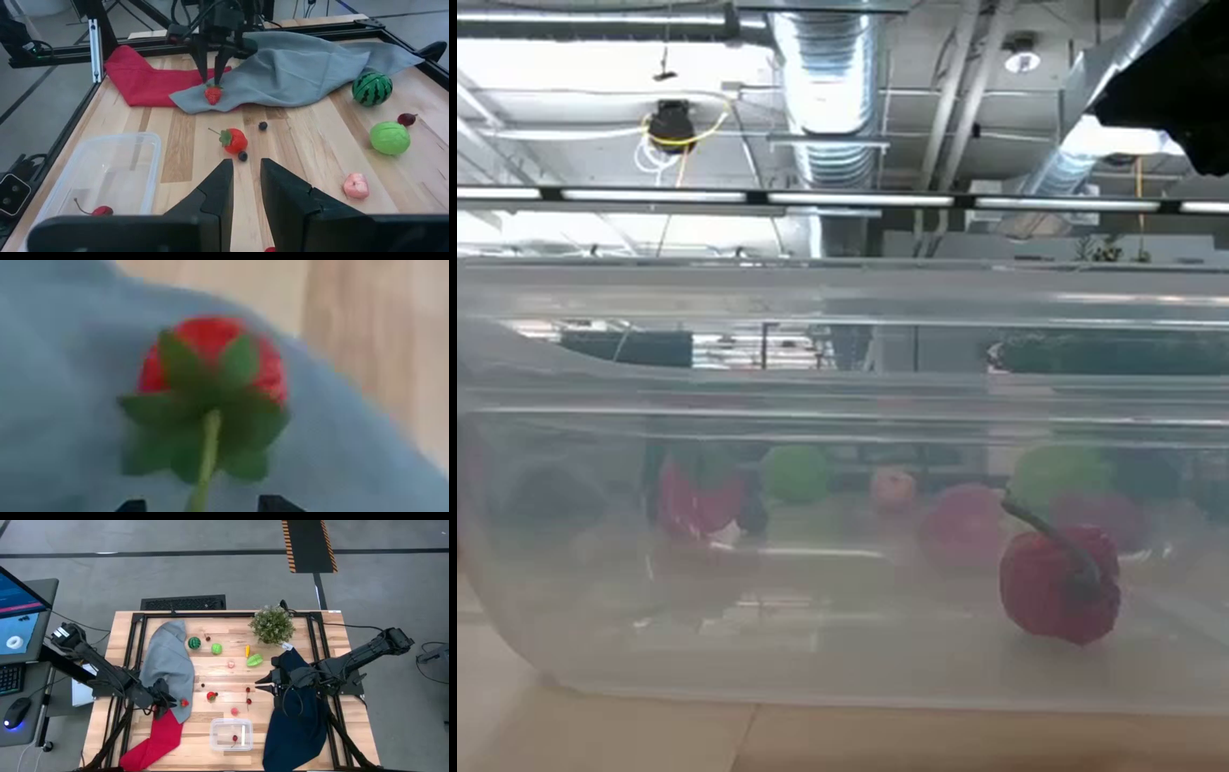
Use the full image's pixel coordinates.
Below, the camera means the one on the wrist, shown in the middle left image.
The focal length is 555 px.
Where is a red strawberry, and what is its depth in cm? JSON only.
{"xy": [214, 386], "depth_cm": 11.8}
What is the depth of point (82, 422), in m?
0.12
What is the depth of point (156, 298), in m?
0.15
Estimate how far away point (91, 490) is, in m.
0.12
